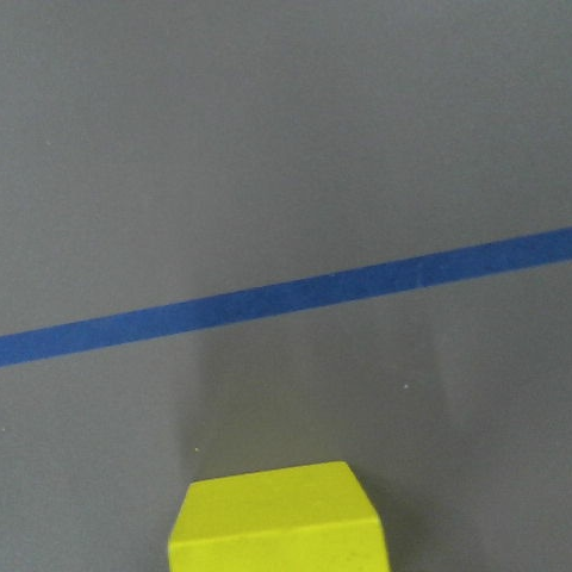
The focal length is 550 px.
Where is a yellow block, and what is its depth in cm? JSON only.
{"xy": [277, 526], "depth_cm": 13.2}
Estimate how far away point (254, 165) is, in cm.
18.2
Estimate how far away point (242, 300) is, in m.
0.181
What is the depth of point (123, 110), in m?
0.187
